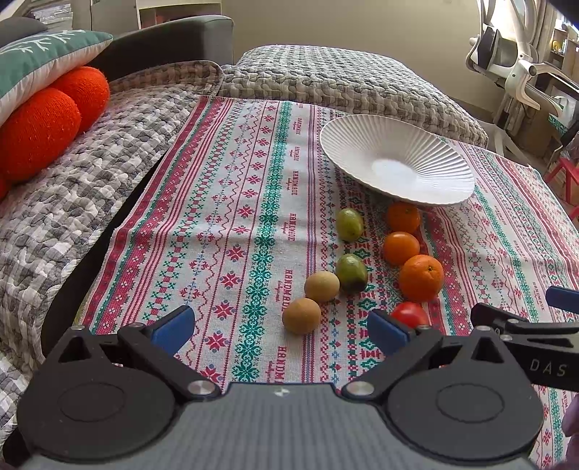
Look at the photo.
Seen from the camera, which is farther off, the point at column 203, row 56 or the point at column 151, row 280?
the point at column 203, row 56
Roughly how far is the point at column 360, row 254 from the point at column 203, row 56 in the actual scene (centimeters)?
49.7 cm
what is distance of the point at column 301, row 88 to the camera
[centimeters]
43.4 cm
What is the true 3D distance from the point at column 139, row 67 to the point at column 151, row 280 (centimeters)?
54.2 cm
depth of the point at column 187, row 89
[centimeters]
43.5 cm
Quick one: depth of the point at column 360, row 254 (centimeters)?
24.8 cm
